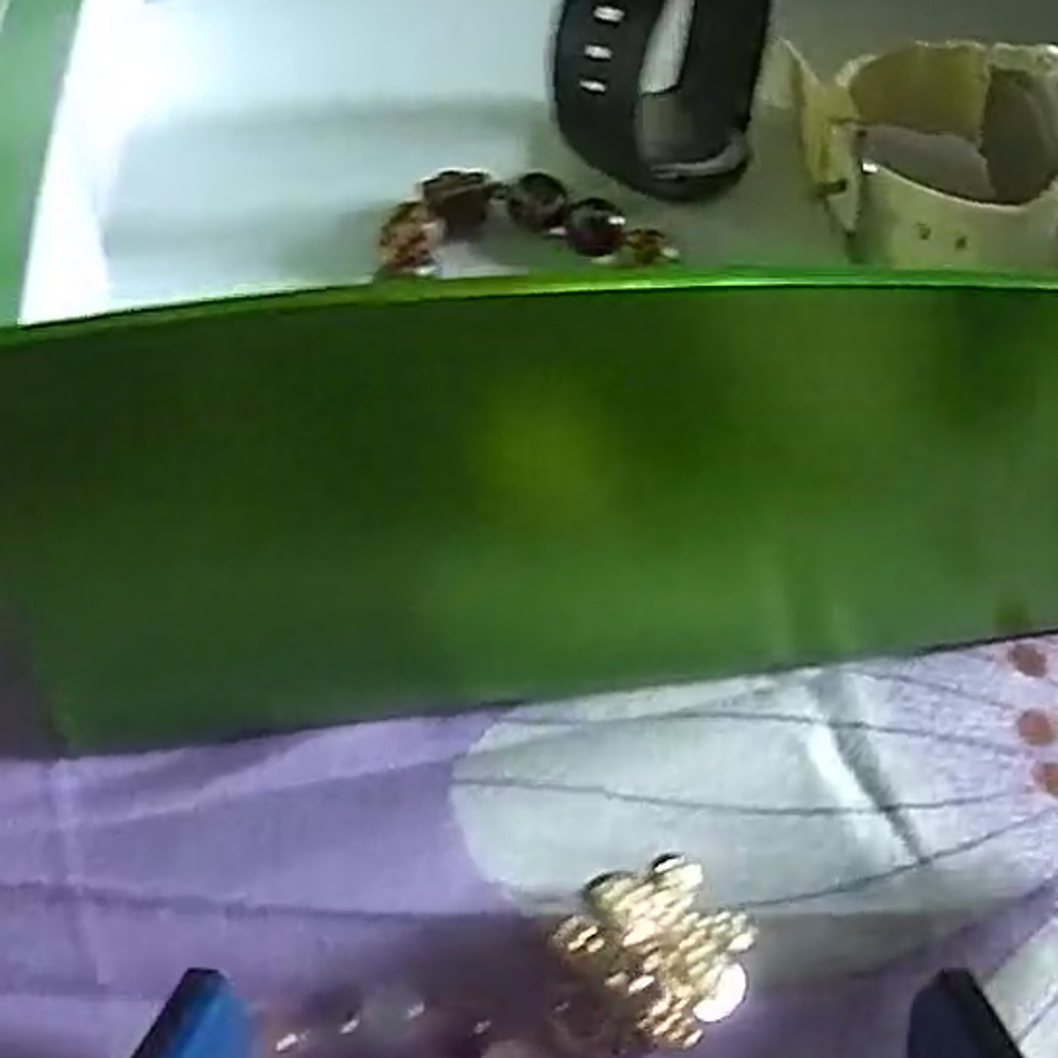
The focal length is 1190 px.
1. How much is the width of the gold flower charm?
2.2 centimetres.
2. Which is farther away in this picture, the black watch or the gold flower charm?
The black watch.
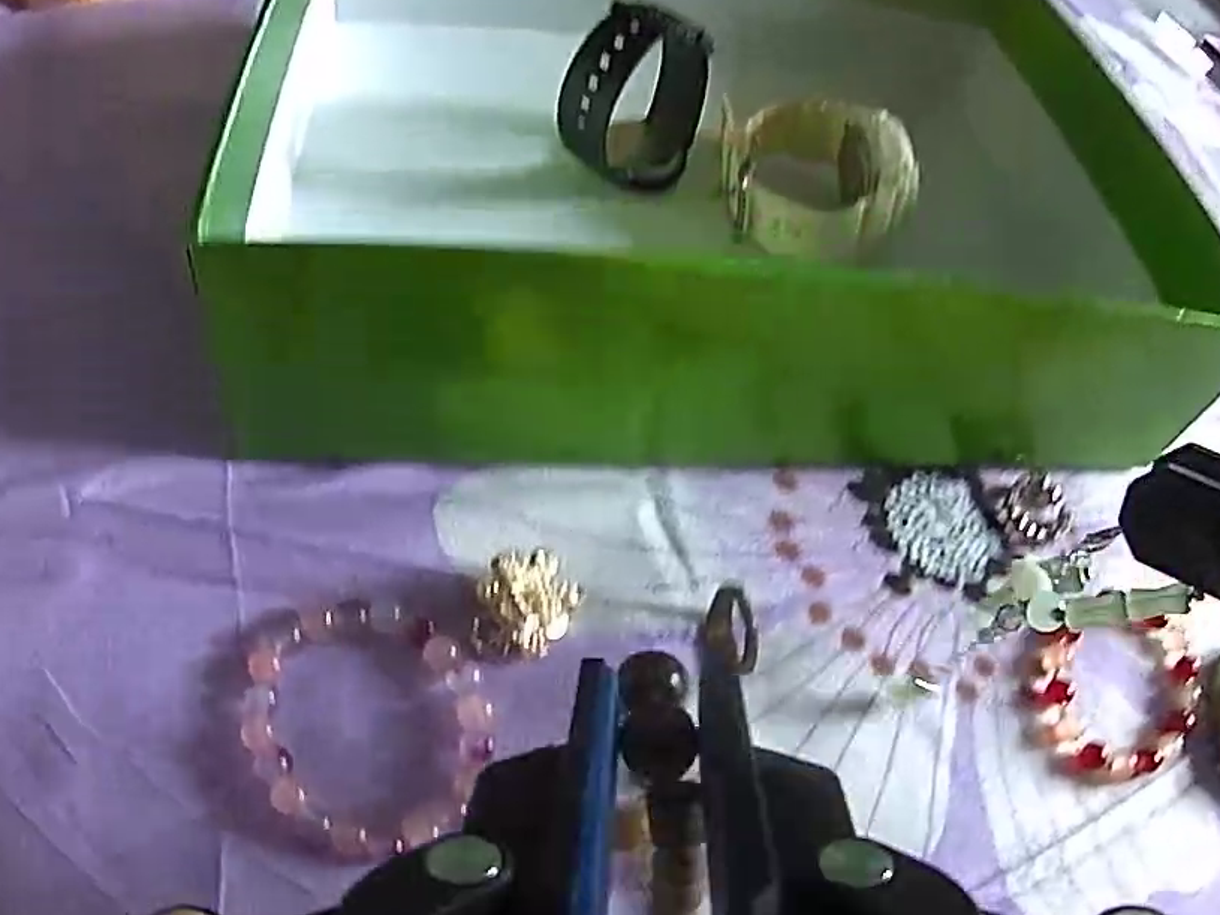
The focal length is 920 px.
3. Which is farther away in this picture, the gold flower charm @ (523, 592) or the green box?
The gold flower charm.
